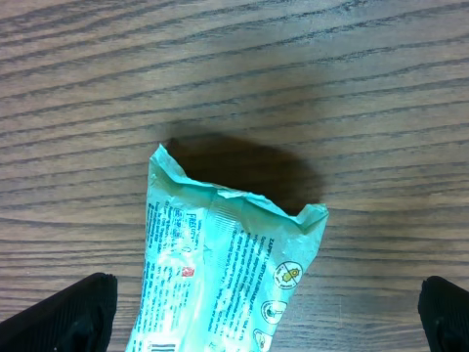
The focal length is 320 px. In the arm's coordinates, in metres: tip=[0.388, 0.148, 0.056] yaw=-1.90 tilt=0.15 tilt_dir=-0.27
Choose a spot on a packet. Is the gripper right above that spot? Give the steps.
Packet: at (230, 252)
Spot straight below the gripper: (270, 240)
Error right in the image ≈ -0.017 m
Error up in the image ≈ -0.008 m
Image right, in the arm's axes = (cos(yaw), sin(yaw)) = (cos(-1.90), sin(-1.90)) = (-0.323, -0.946)
Image up, in the arm's axes = (-sin(yaw), cos(yaw)) = (0.946, -0.323)
Move = error right · image right + error up · image up = -0.017 · (-0.323, -0.946) + (-0.008) · (0.946, -0.323) = (-0.002, 0.019) m
Goal = tip + move = (0.388, 0.148) + (-0.002, 0.019) = (0.386, 0.167) m
Distance to move = √((-0.002)² + 0.019²) = 0.019 m
Lined up (within 0.02 m)? 0.019 < 0.02, so yes
